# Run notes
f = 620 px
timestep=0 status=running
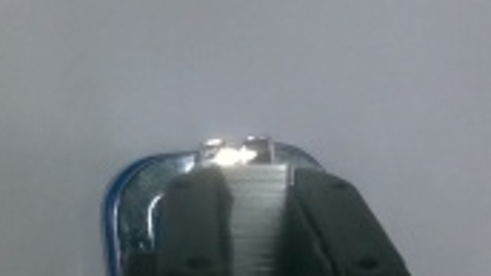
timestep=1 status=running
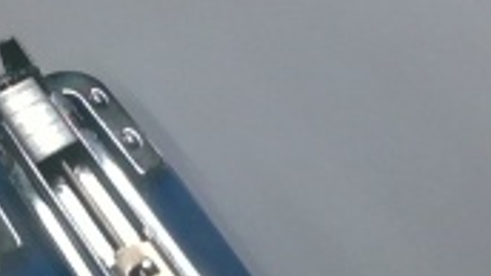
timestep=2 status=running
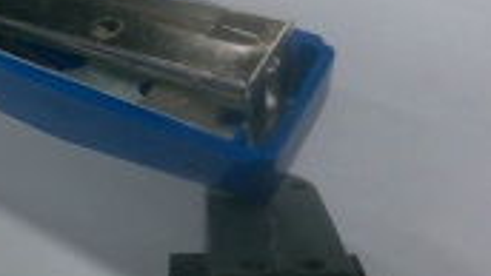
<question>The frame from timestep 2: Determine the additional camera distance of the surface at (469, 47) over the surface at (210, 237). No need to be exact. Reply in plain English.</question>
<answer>The surface at (469, 47) is 7 centimetres farther back.</answer>
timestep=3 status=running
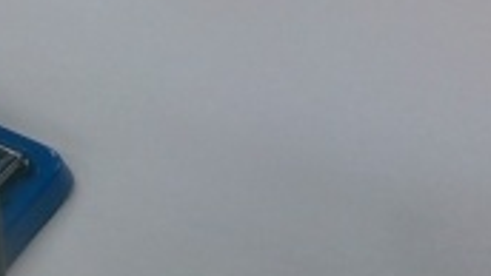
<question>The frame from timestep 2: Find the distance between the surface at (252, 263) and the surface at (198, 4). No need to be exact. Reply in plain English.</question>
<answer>Somewhere around 4 centimetres.</answer>
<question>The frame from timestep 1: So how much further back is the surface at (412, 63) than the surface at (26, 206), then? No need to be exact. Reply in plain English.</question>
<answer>The surface at (412, 63) is farther by 6 centimetres.</answer>
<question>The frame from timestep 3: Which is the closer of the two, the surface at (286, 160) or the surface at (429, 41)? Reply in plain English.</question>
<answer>The surface at (286, 160) is nearer.</answer>
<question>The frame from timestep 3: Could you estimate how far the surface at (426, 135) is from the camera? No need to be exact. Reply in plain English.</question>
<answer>Close to 20 centimetres.</answer>
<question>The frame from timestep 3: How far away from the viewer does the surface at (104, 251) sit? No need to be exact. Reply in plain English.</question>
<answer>The depth is 17 centimetres.</answer>
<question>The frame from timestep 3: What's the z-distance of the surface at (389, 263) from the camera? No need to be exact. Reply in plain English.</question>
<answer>Roughly 16 centimetres.</answer>
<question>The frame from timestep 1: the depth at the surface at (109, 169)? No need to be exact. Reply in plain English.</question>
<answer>15 centimetres, roughly.</answer>
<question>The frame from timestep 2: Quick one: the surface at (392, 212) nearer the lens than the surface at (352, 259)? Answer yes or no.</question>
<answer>no</answer>
